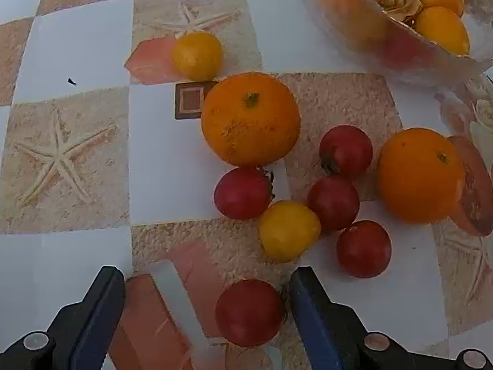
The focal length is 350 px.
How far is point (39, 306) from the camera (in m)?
0.121
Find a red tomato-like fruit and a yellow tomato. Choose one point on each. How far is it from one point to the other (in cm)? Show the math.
Red tomato-like fruit: pixel (248, 308), depth ≈ 10.5 cm
Yellow tomato: pixel (288, 226), depth ≈ 11.3 cm
Offset across the image ≈ 2.9 cm
Depth offset = 11.3 − 10.5 = 0.8 cm
Distance = √(offset across the image² + depth offset²) = √(2.9² + 0.8²) = 3.0 cm
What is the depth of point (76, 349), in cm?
7.2
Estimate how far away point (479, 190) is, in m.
0.135
